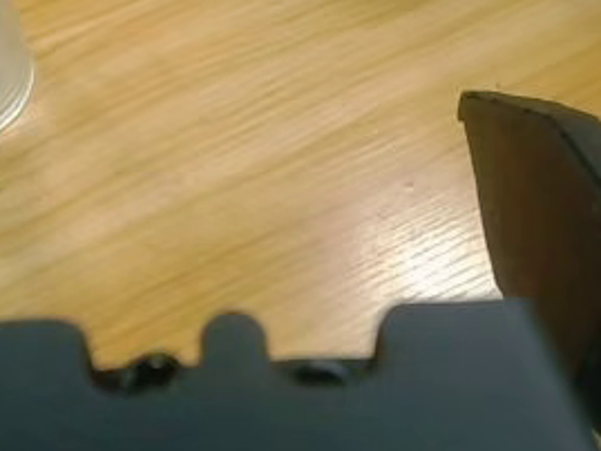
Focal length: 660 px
The scene depth at the surface at (175, 293) is 276 mm.
The distance between the camera and the surface at (378, 65) comes out to 311 mm.
The surface at (336, 233) sits 295 mm from the camera.
The surface at (1, 166) is at a depth of 265 mm.
Measured in 3D, the distance from the surface at (465, 215) to the surface at (378, 65) is 79 mm.
The distance between the camera and the surface at (287, 244) comes out to 290 mm.
Measured from the camera, the surface at (331, 233) is 295 mm away.
